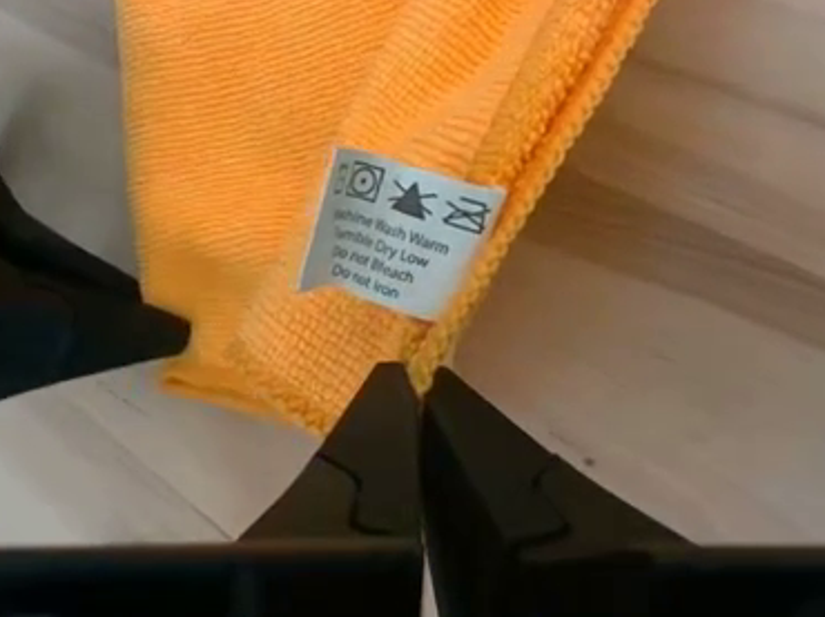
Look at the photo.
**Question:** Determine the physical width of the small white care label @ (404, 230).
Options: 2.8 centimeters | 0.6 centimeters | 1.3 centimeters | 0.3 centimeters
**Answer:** 2.8 centimeters

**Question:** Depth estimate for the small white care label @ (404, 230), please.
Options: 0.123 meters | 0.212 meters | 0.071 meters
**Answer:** 0.123 meters

